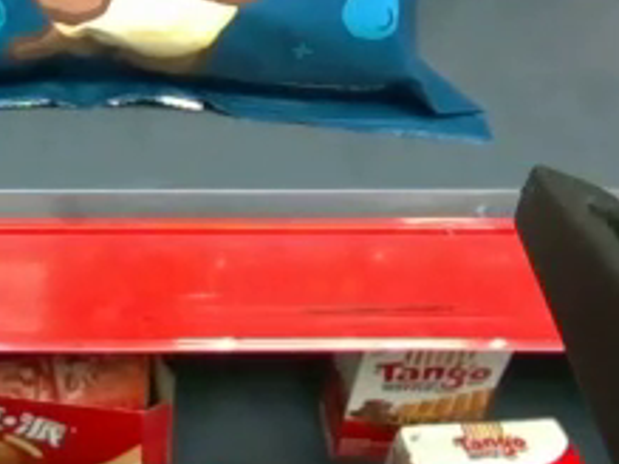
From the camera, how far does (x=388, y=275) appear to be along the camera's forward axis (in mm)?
286

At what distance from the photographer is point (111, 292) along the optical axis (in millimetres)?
272

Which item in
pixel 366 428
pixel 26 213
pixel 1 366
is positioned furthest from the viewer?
pixel 366 428

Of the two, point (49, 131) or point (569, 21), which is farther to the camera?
point (569, 21)

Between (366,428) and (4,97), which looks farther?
(366,428)

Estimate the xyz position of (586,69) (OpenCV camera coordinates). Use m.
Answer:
(0.092, -0.056, 0.347)

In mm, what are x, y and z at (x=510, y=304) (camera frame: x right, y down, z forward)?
(57, 21, 296)

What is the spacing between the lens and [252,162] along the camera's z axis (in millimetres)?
291

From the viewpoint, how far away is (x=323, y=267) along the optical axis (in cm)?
28.2

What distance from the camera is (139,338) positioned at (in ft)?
0.914

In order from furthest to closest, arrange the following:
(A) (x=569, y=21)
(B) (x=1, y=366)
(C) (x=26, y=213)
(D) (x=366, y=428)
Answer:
(D) (x=366, y=428) → (B) (x=1, y=366) → (A) (x=569, y=21) → (C) (x=26, y=213)

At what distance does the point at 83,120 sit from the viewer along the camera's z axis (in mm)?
296

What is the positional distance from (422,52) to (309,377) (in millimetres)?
433

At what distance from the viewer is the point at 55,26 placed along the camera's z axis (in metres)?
0.267

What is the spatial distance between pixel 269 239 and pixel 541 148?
93mm

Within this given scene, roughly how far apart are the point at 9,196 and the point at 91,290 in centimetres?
3.7

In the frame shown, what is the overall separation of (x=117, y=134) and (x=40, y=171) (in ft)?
0.097

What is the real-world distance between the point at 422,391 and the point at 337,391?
2.30 inches

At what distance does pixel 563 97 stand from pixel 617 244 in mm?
231

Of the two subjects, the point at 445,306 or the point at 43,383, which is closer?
the point at 445,306

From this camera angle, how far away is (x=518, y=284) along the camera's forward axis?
0.966 feet

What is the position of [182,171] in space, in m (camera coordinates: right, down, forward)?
(-0.039, -0.019, 0.284)

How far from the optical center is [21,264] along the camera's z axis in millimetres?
263
